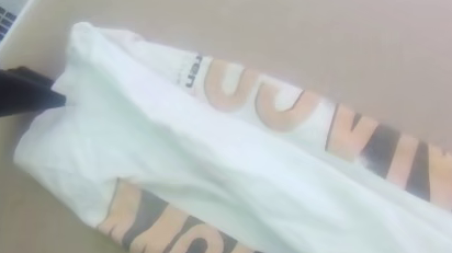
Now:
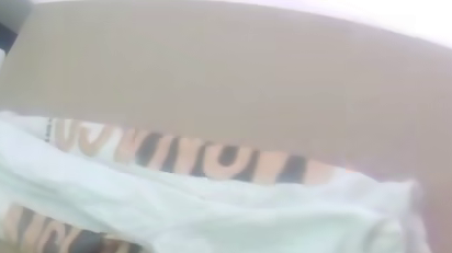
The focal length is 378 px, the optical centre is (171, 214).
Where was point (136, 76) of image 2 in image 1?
[239, 5]
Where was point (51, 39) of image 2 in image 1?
out of view
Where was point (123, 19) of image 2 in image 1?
out of view
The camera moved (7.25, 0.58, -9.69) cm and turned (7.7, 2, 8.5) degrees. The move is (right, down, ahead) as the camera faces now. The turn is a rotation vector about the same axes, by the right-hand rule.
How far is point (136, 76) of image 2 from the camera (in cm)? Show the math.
In image 1: (239, 5)
Lens distortion: too large to triangulate
Depth ≈ 46.0 cm
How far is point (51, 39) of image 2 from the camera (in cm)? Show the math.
In image 1: out of view, so can't triangulate
Depth ≈ 58.9 cm
